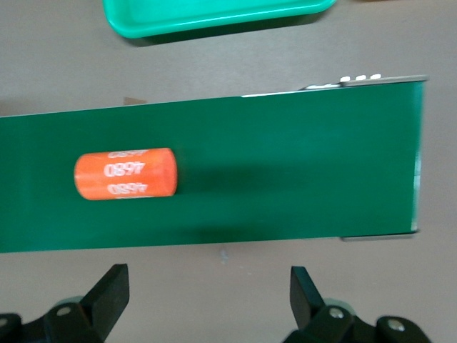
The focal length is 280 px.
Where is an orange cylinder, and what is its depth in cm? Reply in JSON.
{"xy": [145, 173], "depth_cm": 24.6}
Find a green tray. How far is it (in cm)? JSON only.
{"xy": [321, 162], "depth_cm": 27.1}
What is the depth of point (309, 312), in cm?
11.4
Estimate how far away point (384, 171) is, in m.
0.271
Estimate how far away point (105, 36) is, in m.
0.324
